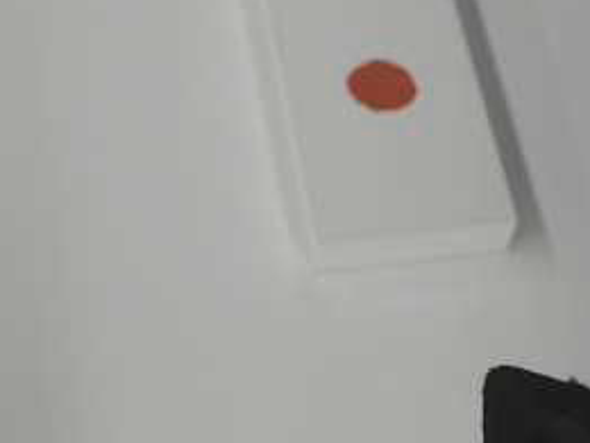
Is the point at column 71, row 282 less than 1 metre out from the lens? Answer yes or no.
yes
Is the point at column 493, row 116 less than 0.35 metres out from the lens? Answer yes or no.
no
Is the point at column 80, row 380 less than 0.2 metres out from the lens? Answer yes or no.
no
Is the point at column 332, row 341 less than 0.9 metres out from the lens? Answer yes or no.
yes
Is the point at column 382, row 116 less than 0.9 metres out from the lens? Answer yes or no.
yes
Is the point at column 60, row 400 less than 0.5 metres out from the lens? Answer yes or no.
yes
